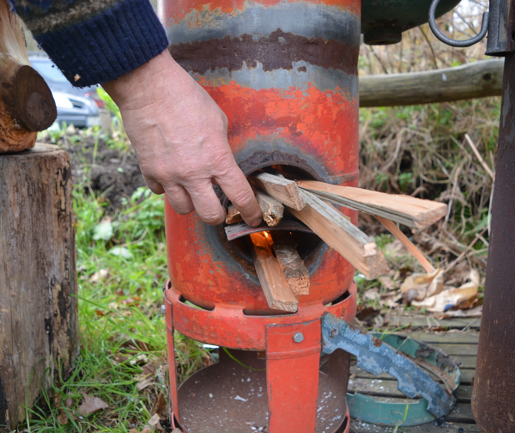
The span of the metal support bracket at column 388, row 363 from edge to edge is 4.5 centimeters.
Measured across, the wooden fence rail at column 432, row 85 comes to 7.8 centimeters.
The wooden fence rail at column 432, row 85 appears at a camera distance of 159.5 centimeters.
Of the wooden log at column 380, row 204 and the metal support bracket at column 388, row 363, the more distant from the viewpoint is the metal support bracket.
